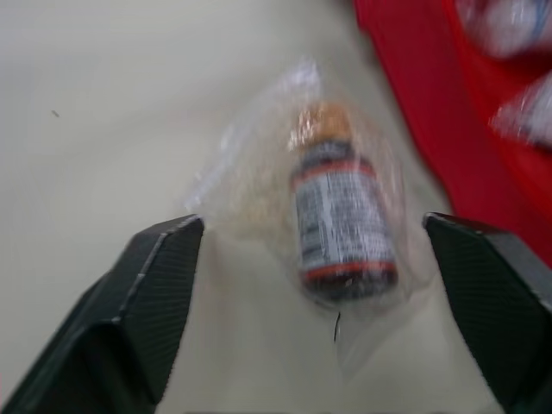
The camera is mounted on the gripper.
- Check whether the surface at (449, 269) lies at a greater depth than the surface at (486, 37). (yes/no)
- no
- What distance is there between the surface at (449, 269) and the surface at (515, 281)?
- 24 mm
- What distance separates the surface at (411, 346) from the surface at (486, 37)?
- 132 mm
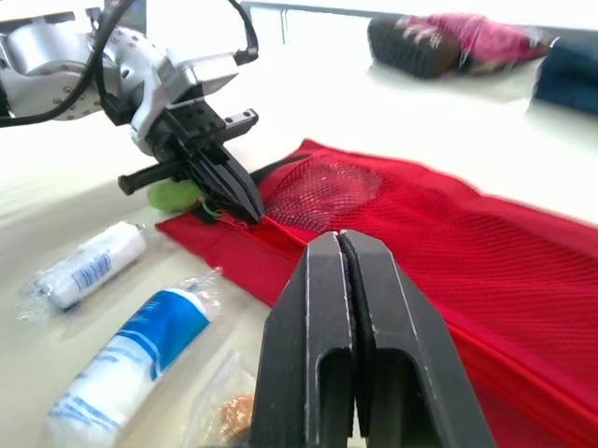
- Check whether the surface at (476, 185) lies at a greater depth than the surface at (71, 351). (yes/no)
- yes
- What distance is there between the surface at (209, 332) and the surface at (20, 227)?
- 226 mm
- What distance separates the surface at (184, 176) from the surface at (476, 185)?
- 236 mm
